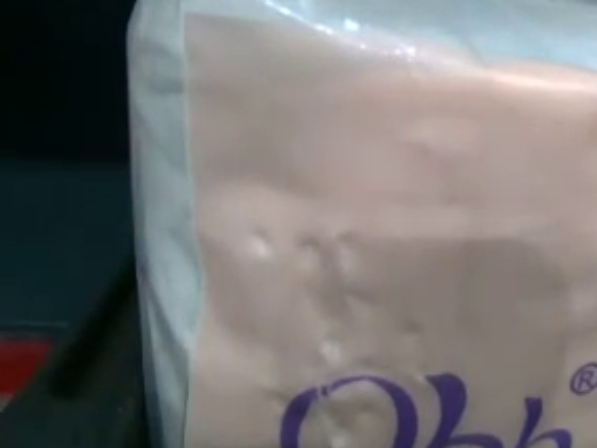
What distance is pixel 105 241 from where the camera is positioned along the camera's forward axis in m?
0.453

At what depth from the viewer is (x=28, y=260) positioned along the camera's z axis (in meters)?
0.446

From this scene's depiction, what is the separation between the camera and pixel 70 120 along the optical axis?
484 millimetres

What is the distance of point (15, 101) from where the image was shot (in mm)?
476

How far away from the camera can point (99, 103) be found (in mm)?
479

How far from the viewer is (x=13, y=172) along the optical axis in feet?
1.605

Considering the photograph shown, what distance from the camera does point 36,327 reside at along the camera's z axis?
0.418 metres

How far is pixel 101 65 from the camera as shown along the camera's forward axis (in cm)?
46.3

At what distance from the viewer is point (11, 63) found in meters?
0.461
